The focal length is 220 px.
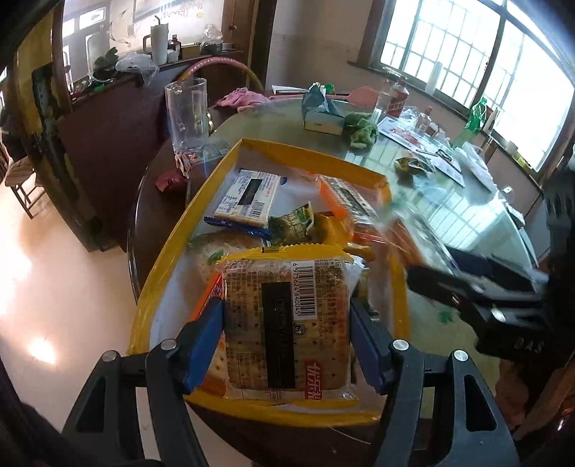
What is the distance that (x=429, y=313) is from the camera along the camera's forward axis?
0.26 metres

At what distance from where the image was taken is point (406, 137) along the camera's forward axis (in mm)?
553

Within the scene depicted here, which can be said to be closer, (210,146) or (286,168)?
(286,168)

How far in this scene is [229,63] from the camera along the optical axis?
103.7 centimetres

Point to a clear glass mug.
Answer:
(187, 119)

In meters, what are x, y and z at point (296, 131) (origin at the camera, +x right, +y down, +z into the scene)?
(0.025, -0.238, 0.430)

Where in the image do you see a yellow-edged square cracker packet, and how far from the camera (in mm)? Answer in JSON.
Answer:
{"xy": [288, 323], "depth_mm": 105}

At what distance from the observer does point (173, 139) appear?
360 mm

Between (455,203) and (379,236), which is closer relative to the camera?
(379,236)

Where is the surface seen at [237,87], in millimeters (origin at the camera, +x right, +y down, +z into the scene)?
(-342, -1131, 1290)

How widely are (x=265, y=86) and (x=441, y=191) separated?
170.5 centimetres

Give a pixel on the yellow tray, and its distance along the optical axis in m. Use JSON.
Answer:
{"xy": [158, 266], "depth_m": 0.170}

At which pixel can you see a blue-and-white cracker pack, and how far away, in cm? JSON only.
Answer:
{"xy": [248, 196], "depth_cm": 24.1}

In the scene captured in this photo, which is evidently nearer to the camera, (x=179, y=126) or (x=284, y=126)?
(x=179, y=126)

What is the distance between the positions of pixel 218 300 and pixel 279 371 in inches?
1.93

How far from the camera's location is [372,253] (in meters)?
0.23

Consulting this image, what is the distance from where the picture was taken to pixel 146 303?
15.3cm

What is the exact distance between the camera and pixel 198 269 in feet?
0.66

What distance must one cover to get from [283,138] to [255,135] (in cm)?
5.6

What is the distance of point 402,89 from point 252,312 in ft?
3.12

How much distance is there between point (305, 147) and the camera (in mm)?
399
